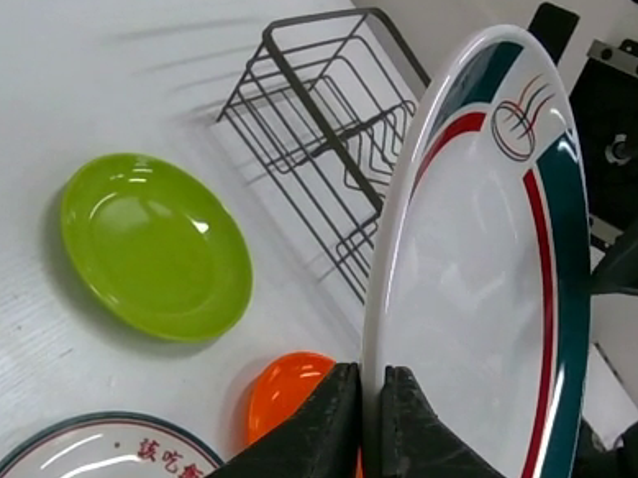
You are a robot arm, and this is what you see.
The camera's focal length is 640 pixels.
| the spot at (x=335, y=278) depth (from camera) (cm) | 62.5 |
| the spot at (x=58, y=296) range from camera (cm) | 42.0 |
| front-most of the spot at (x=460, y=4), the spot at (x=271, y=257) | spot at (x=271, y=257) |
| closer to camera (the spot at (x=151, y=122) vs the spot at (x=401, y=332)) | spot at (x=401, y=332) |
| the spot at (x=401, y=332) to the spot at (x=151, y=122) dist (cm) | 42.7 |
